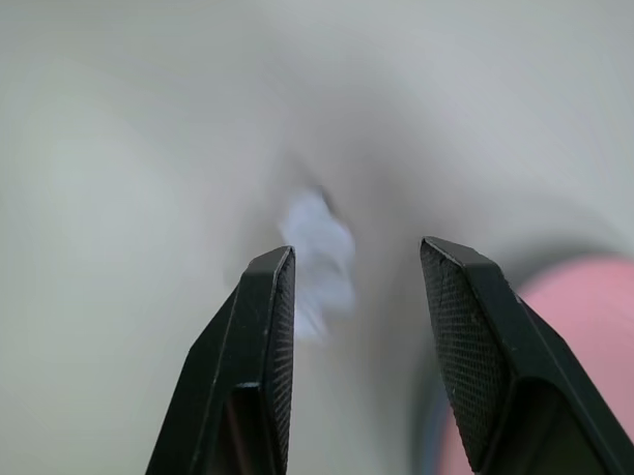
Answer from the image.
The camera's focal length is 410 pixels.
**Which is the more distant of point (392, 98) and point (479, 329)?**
point (392, 98)

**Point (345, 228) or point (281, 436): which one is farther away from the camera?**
point (345, 228)

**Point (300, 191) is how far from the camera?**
7.4 inches

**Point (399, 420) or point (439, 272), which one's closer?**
point (439, 272)

